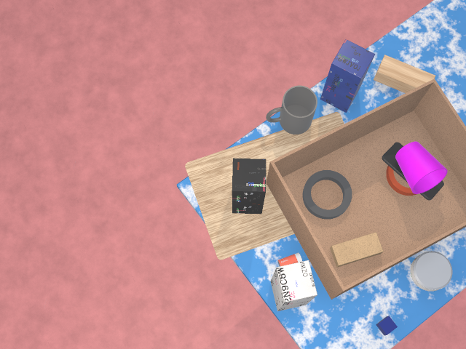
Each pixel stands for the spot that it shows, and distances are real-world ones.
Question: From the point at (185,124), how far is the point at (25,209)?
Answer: about 2.1 ft

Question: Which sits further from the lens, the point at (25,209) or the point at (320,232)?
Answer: the point at (25,209)

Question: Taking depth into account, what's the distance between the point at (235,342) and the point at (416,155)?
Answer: about 3.5 ft

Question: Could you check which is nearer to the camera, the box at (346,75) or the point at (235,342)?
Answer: the box at (346,75)

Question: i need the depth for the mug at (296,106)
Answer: about 5.3 ft

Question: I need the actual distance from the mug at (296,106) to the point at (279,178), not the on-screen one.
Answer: about 0.9 ft

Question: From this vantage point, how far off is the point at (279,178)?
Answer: about 4.6 ft

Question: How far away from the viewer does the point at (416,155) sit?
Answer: about 4.8 ft

